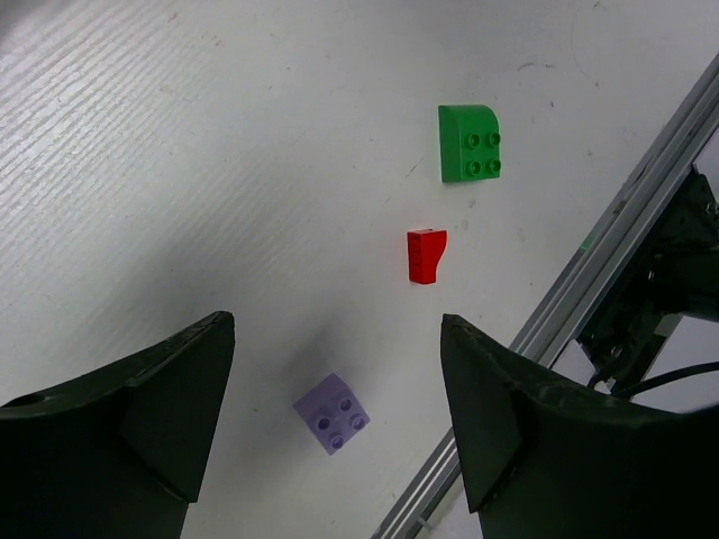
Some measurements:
With the gripper at the image centre, which of its sides is less likely to bump the green lego seen at (x=470, y=139), left or right?
left
If the image were displayed upside down on a monitor, which of the green lego seen at (x=470, y=139) or the red lego seen at (x=425, y=244) would a viewer see further down the screen?
the green lego
